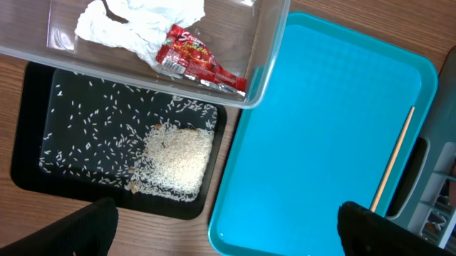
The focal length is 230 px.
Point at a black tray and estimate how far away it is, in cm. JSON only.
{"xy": [58, 183], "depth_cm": 35.2}
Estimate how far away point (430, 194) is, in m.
0.362
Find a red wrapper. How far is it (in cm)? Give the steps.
Position in the image: (186, 57)
Endpoints: (165, 44), (246, 85)
Apparent span = sqrt((246 - 165)^2 + (85 - 44)^2) = 91 px
Real span ≈ 12.4 cm
Depth = focal length * real span / apparent span = 230 * 12.4 / 91 = 31.3 cm
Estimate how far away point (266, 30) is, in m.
0.300
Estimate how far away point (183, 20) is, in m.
0.324
